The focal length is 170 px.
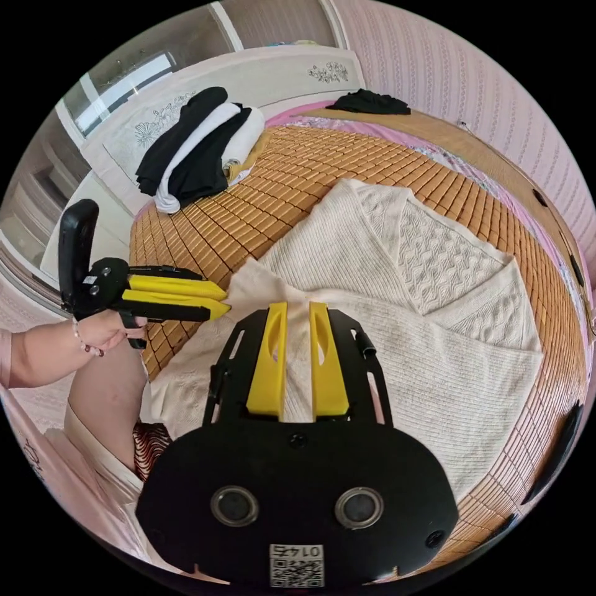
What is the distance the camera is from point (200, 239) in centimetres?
35.8

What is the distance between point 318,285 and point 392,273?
0.113 m

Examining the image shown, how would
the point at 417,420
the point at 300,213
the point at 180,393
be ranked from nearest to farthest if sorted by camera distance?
the point at 417,420 → the point at 180,393 → the point at 300,213

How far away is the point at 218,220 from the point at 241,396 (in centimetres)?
42.6

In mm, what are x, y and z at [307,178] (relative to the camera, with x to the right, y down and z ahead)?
(20, -310, 366)

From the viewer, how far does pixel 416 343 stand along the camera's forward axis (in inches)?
7.73

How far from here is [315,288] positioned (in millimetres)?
248

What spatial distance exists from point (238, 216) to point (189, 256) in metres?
0.146

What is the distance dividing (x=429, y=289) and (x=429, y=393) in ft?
0.488

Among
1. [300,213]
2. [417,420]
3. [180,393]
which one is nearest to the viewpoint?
[417,420]

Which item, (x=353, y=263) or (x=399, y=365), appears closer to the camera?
(x=399, y=365)

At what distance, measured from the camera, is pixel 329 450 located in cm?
4.1

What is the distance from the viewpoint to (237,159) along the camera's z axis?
37.8cm

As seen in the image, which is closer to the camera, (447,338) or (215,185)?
(447,338)

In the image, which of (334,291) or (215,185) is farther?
(215,185)

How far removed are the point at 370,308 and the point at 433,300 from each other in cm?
10.6

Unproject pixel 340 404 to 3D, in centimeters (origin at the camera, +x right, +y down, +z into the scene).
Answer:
(1.6, 3.8, 5.9)

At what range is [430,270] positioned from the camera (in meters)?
0.230

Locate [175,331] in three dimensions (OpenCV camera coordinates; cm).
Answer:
(-23.2, 5.2, 27.8)

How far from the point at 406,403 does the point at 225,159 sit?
64.7 cm

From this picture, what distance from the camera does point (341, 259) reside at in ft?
0.841

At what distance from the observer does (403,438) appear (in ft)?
0.136

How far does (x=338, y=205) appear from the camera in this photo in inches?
10.54
